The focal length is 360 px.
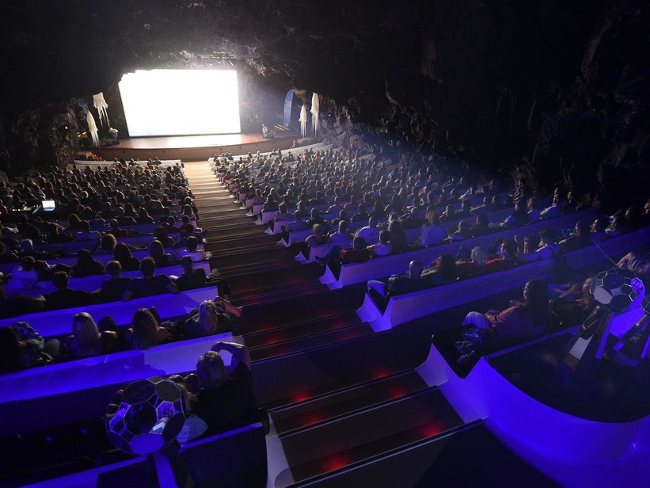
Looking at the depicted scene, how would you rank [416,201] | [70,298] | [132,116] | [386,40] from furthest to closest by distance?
[132,116], [386,40], [416,201], [70,298]

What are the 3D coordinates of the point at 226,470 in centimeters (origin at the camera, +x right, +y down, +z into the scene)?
(-78, 180, 283)

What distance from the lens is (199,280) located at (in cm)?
562

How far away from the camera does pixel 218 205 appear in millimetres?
13803

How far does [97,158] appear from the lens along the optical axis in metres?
23.6

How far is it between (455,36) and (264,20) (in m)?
7.77

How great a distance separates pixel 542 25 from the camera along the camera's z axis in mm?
11341

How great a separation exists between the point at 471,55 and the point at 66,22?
48.6ft

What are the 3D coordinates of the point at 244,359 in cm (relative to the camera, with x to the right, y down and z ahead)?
(-74, 107, 329)

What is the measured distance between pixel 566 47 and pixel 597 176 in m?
4.24

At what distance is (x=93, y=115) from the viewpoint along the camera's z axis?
2700cm

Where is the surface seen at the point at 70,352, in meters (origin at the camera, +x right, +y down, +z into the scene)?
(-2.76, 1.20, 4.00)

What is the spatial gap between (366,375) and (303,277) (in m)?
3.03

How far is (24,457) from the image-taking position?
2.81 m

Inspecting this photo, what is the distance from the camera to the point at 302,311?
5926 mm

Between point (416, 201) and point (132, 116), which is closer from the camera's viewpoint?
point (416, 201)

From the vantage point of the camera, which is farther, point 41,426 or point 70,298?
point 70,298

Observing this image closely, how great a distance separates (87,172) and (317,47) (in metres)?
11.5

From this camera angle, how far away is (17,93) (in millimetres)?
15398

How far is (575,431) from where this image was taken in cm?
319

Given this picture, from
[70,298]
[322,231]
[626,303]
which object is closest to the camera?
[626,303]

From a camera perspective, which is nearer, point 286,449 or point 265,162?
point 286,449

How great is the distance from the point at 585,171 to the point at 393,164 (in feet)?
31.9
